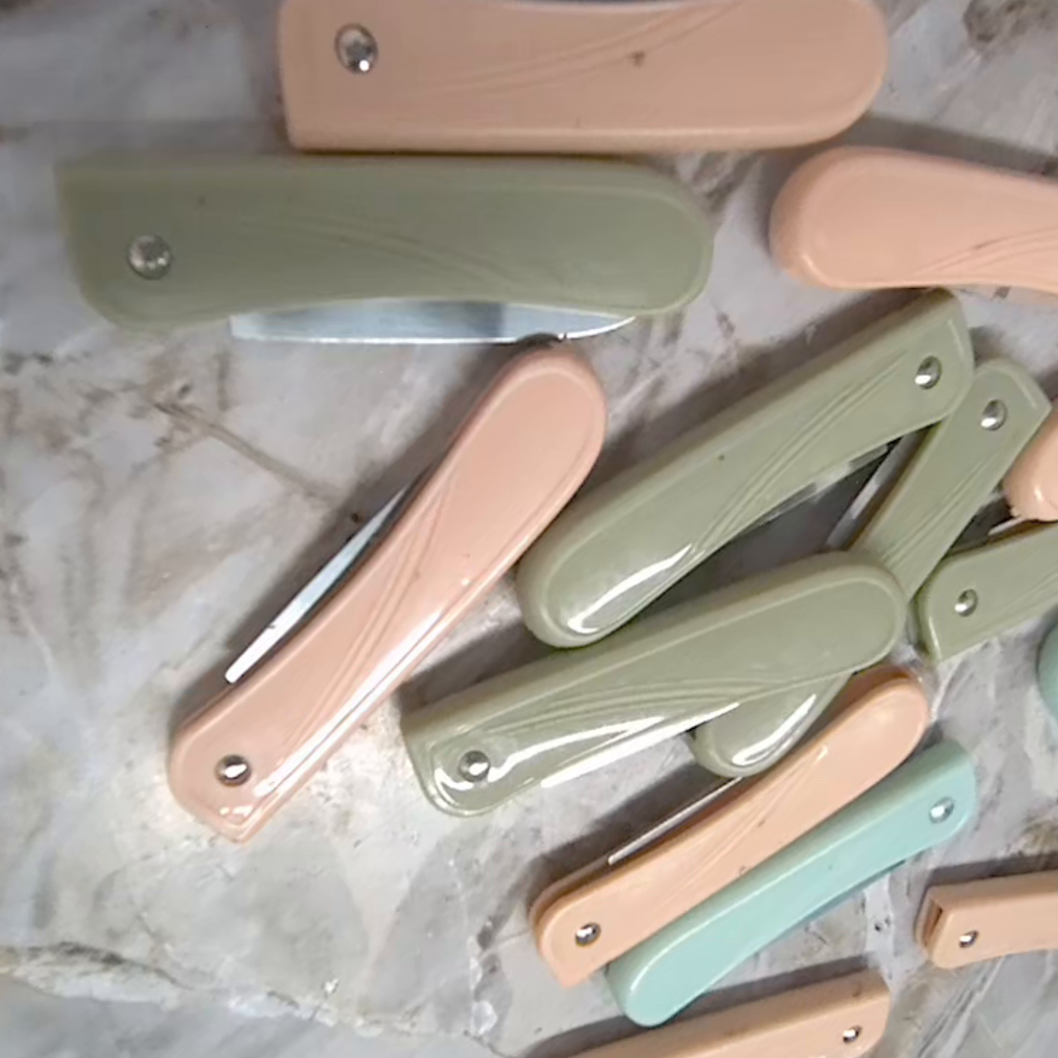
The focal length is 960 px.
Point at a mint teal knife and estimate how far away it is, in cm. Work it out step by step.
Position in the image: (908, 816)
Edges: (620, 1005), (974, 769)
Size in pixels = sqrt((974 - 620)^2 + (1005 - 769)^2) = 425 px
True size ≈ 9.5 cm
Depth = focal length * true size / size in pixels = 960 * 9.5 / 425 = 21.5 cm
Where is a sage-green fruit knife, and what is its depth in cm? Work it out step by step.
Position in the image: (322, 248)
Edges: (69, 246), (710, 253)
Size in pixels = sqrt((710 - 69)^2 + (253 - 246)^2) = 641 px
True size ≈ 9.6 cm
Depth = focal length * true size / size in pixels = 960 * 9.6 / 641 = 14.4 cm
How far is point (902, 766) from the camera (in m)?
0.22
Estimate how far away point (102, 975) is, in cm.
17.4
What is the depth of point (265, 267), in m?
0.14
